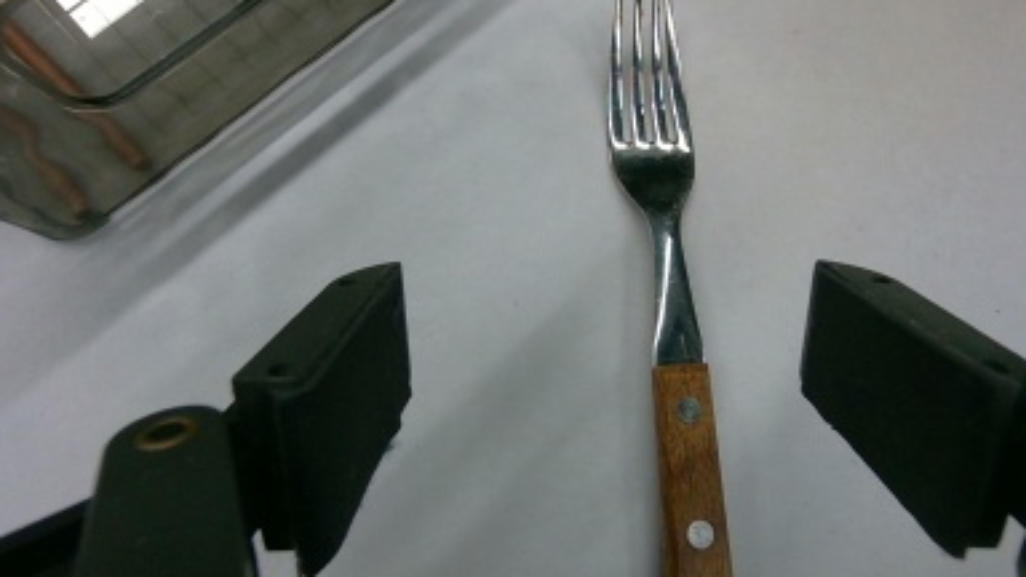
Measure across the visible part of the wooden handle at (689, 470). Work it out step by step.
True size ~ 1.4 cm
Endpoints: (661, 472), (719, 469)
Apparent size = sqrt((719 - 661)**2 + (472 - 469)**2) = 58 px
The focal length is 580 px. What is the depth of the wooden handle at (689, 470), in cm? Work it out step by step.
Depth = focal length * true size / apparent size = 580 * 1.4 / 58 = 14.0 cm
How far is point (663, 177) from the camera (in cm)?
16.3
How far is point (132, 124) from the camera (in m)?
0.139
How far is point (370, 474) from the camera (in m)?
0.082
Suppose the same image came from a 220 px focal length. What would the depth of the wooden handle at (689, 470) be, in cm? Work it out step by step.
Depth = focal length * true size / apparent size = 220 * 1.4 / 58 = 5.3 cm
